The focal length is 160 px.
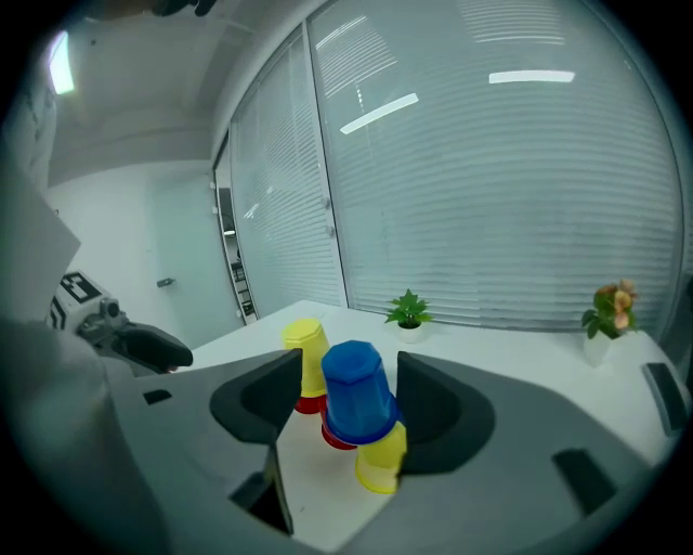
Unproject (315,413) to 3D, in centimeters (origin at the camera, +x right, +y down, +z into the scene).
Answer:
(-4.9, 21.3, 20.5)

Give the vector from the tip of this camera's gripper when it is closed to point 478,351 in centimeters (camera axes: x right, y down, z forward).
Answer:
(26.6, 9.9, 14.9)

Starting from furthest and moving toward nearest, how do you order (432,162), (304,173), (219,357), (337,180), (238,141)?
(238,141) → (304,173) → (337,180) → (219,357) → (432,162)

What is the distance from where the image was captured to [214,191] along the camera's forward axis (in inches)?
66.67

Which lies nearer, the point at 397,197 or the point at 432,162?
the point at 432,162

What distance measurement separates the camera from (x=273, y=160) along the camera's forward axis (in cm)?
69.2

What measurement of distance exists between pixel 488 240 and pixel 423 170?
0.219 m

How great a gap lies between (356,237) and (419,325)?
0.317 meters

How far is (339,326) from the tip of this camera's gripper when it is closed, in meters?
0.379

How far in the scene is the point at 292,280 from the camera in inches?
31.70

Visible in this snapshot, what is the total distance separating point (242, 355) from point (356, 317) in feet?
1.177

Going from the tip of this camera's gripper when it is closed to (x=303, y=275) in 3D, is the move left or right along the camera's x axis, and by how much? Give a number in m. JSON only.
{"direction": "left", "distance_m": 0.192}

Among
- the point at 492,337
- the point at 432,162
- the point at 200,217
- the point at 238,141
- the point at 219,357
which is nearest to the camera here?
the point at 492,337

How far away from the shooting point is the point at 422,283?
0.413m

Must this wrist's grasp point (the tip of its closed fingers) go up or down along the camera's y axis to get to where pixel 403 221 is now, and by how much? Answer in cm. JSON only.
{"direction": "up", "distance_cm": 19.2}

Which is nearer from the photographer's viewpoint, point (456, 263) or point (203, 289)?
point (456, 263)

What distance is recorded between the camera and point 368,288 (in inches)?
20.91

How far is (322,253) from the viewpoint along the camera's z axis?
0.617m

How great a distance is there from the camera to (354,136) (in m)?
0.412

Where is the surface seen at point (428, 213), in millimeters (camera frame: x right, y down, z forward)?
(196, -150, 359)

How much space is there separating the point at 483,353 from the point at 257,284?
1.341 metres

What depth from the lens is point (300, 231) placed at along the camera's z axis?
0.672 meters

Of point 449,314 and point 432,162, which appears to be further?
point 449,314

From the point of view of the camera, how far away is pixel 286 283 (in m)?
0.858

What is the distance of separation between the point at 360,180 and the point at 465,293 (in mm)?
423

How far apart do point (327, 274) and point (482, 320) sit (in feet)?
1.696

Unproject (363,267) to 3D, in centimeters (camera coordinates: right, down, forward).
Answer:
(5.1, -2.4, 52.2)
